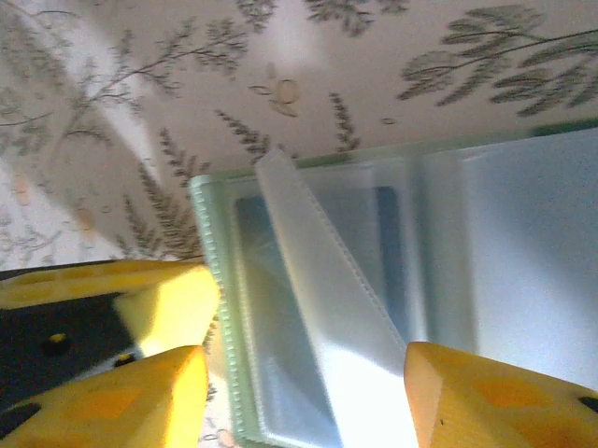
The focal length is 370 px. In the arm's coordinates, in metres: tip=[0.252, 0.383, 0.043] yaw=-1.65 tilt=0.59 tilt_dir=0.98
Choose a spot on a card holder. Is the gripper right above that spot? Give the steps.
Card holder: at (272, 280)
Where the gripper would land: (339, 331)
Gap right in the picture ≈ -0.028 m
Gap up in the picture ≈ 0.011 m
Picture right, in the arm's axes = (cos(yaw), sin(yaw)) = (cos(-1.65), sin(-1.65)) = (-0.079, -0.997)
Picture up, in the arm's axes = (-sin(yaw), cos(yaw)) = (0.997, -0.079)
Move = gap right * picture right + gap up * picture up = -0.028 * (-0.079, -0.997) + 0.011 * (0.997, -0.079) = (0.013, 0.027) m
Goal = tip + move = (0.252, 0.383) + (0.013, 0.027) = (0.265, 0.410) m
Length of the move = sqrt(0.013^2 + 0.027^2) = 0.030 m
Lined up (within 0.02 m)? 0.030 >= 0.02, so no
